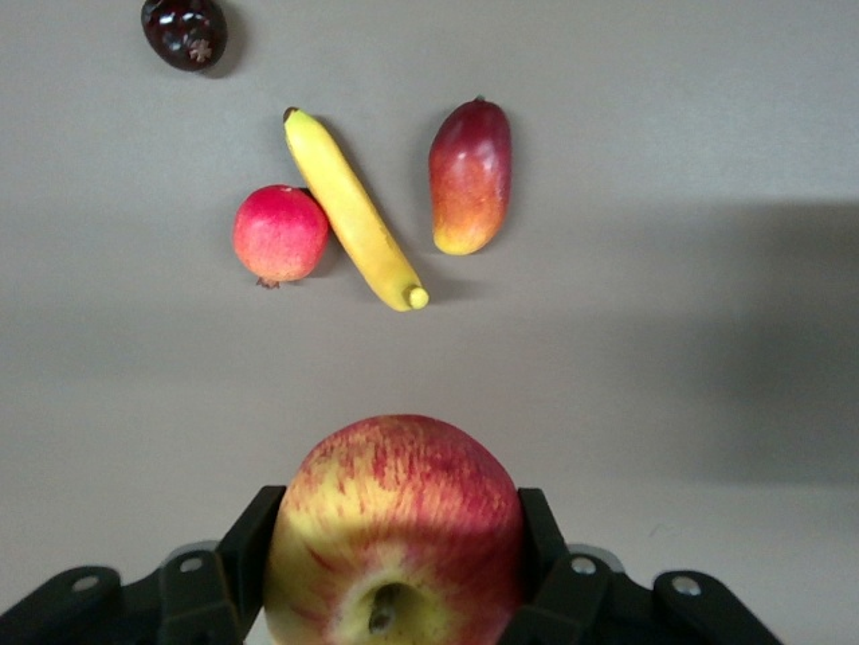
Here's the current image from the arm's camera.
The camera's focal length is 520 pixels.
Rebuilding this photo as paper cutout layers, should the apple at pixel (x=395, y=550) be placed in front of the pinkish-red round fruit at pixel (x=282, y=225)?
Answer:
Yes
If I flick the pinkish-red round fruit at pixel (x=282, y=225) sideways toward whichever left-or-right border of the image is closest, does it go left or right?
Answer:
Left
